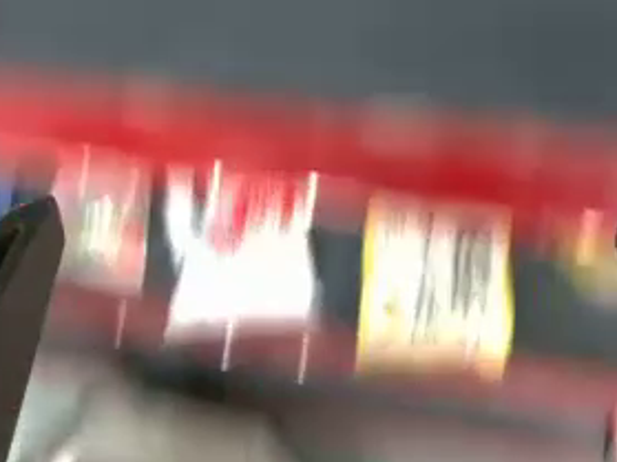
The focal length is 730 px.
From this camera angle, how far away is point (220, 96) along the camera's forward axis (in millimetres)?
273

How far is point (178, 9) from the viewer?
0.290 metres

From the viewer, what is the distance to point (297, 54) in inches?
10.82

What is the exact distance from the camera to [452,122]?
0.860ft

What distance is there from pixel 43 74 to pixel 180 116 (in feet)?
0.210

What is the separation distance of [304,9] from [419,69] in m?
0.052

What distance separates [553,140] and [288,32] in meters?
0.106

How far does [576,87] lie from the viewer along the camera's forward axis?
0.257 metres

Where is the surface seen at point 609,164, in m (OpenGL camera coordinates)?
(0.104, 0.023, -0.255)

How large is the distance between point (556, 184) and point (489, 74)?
46mm

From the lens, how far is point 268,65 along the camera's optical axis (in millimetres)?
275

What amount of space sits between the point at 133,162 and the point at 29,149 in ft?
0.153

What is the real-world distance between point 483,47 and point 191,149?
0.116 metres

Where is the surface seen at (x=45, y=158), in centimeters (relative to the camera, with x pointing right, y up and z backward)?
(-11.2, 3.1, -30.5)

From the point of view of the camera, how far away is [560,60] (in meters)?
0.261

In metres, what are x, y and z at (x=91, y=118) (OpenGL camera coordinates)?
(-0.086, 0.044, -0.283)

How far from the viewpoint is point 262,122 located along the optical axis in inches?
10.62

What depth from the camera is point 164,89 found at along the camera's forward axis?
278 millimetres
